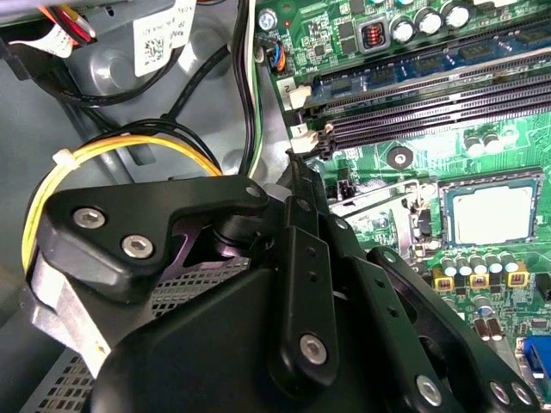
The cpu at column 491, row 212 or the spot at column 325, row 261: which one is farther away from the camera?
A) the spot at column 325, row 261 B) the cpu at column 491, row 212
B)
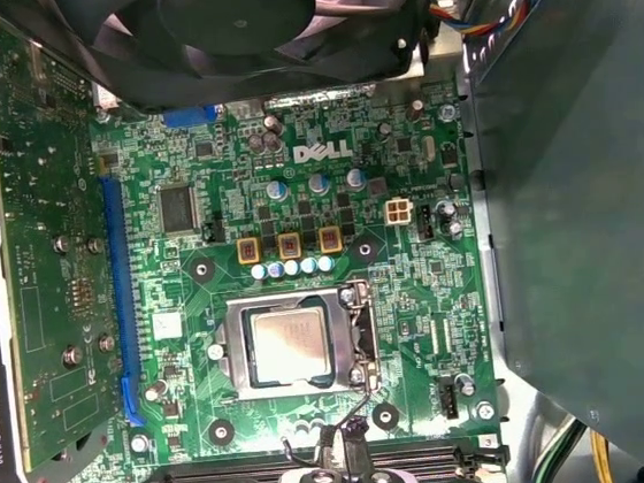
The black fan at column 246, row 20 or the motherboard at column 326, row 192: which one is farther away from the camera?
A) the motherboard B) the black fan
A)
